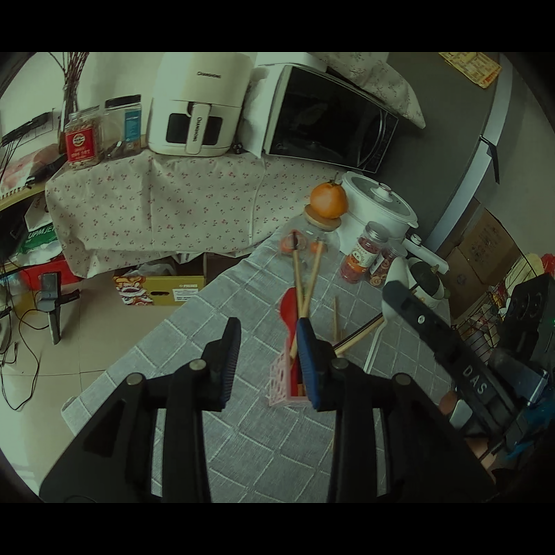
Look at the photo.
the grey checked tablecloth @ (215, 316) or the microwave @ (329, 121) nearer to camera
the grey checked tablecloth
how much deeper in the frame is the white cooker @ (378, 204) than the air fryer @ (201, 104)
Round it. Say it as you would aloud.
eleven centimetres
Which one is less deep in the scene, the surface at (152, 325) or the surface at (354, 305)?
the surface at (354, 305)
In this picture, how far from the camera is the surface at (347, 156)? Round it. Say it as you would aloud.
fifty-seven centimetres
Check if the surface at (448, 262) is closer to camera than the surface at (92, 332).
nope
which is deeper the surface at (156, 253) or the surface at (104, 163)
the surface at (156, 253)
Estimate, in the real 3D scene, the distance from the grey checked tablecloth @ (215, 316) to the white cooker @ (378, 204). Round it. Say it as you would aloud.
forty-one centimetres
